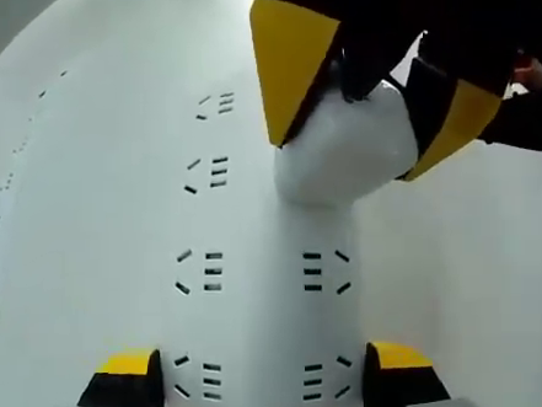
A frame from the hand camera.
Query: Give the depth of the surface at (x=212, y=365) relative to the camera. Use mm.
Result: I'd say 82 mm.
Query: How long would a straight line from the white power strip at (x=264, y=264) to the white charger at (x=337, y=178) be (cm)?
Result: roughly 4.2 cm
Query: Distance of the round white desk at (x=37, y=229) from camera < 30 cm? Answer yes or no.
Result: Yes.
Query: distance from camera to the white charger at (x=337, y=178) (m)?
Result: About 0.082 m.
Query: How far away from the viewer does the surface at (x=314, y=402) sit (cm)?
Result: Somewhere near 7.6 cm.
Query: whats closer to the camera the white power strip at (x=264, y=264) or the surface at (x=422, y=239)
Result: The nearer one is the white power strip at (x=264, y=264).
